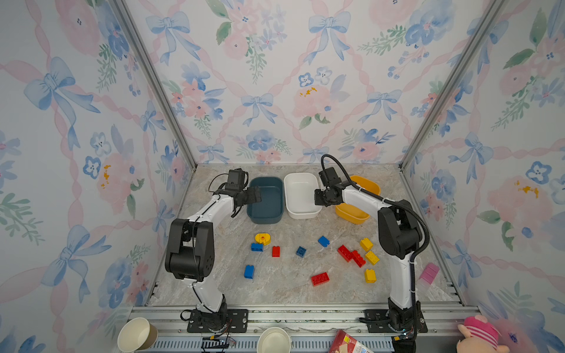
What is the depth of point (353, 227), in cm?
99.6
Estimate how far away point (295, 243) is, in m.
0.944
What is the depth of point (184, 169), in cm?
119.3
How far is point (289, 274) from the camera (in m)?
0.862
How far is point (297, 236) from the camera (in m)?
0.964
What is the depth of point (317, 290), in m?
0.824
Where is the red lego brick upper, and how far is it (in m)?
(342, 250), 0.902 m
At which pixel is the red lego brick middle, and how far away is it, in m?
(356, 257), 0.870 m
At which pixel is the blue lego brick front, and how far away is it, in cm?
(249, 273), 84.4 cm
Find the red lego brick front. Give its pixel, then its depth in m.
(320, 279), 0.833 m
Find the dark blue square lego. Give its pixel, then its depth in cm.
(300, 252), 89.9 cm
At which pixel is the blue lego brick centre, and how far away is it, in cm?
(324, 241), 94.4 cm
